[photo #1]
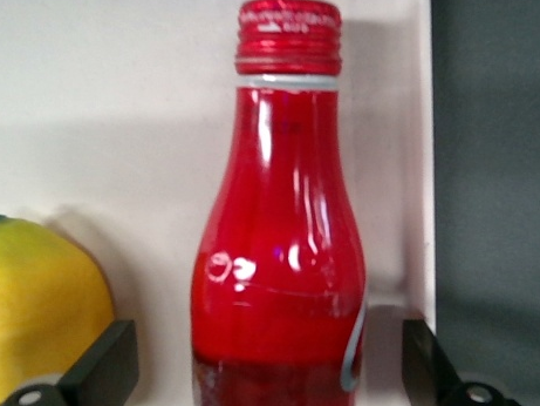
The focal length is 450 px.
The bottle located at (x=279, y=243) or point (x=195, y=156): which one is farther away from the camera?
Point (x=195, y=156) is the more distant one.

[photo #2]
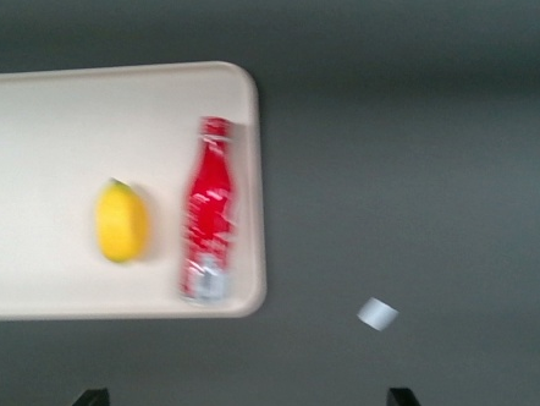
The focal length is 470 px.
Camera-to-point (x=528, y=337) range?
Estimated at 50.2 cm.

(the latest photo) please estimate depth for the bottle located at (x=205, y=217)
I'd estimate 47.6 cm.

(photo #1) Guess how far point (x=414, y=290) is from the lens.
Estimated at 16.1 cm.

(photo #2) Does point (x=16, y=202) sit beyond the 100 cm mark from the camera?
No.

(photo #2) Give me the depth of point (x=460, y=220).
Depth: 49.9 cm.

